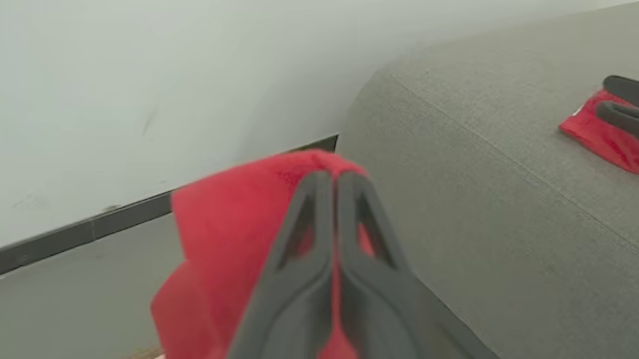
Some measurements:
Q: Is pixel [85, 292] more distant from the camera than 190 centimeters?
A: No.
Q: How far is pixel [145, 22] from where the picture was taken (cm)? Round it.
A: 70 centimeters.
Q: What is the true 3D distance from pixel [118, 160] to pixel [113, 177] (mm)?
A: 30 millimeters.
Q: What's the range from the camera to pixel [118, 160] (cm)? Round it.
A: 81 centimeters.
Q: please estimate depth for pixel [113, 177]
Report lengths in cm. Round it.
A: 82 centimeters.
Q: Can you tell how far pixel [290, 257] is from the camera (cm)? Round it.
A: 9 centimeters.
